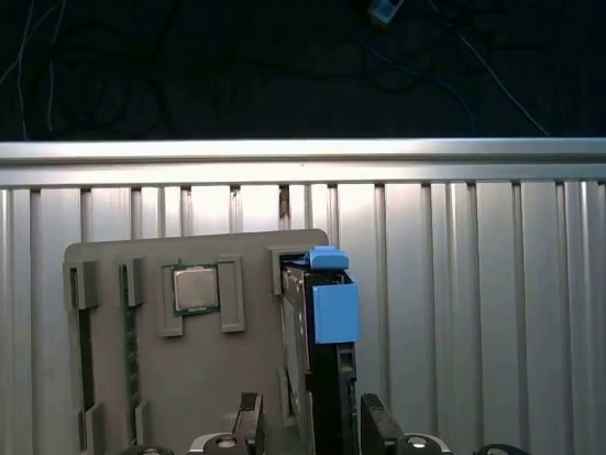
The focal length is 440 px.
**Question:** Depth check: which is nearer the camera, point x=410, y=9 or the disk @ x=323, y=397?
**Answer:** The disk @ x=323, y=397

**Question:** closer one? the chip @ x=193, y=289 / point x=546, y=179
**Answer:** The chip @ x=193, y=289

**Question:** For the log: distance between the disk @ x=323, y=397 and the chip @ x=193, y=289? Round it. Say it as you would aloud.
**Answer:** Seventeen centimetres

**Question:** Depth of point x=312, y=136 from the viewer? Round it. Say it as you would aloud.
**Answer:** One hundred twenty-three centimetres

